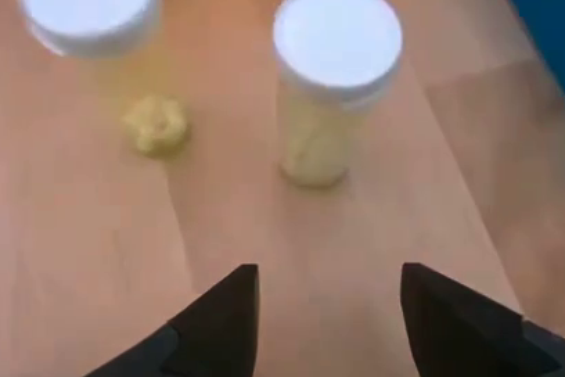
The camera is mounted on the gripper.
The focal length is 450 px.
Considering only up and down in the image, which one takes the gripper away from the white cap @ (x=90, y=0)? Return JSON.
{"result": "down"}

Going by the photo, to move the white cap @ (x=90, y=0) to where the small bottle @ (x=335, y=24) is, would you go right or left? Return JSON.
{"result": "right"}

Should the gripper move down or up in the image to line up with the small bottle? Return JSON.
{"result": "up"}

